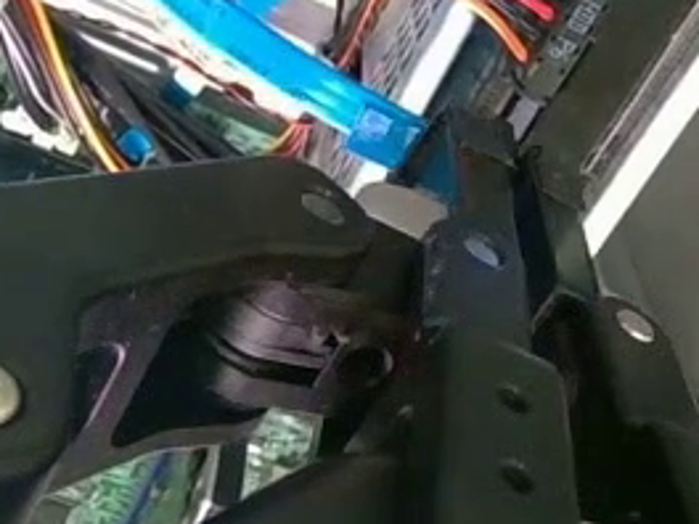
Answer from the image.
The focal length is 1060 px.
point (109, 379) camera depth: 9.5 centimetres
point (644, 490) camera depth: 9.7 centimetres
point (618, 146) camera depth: 17.8 centimetres
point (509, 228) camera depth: 12.6 centimetres
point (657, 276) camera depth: 27.9 centimetres
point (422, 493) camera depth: 7.8 centimetres
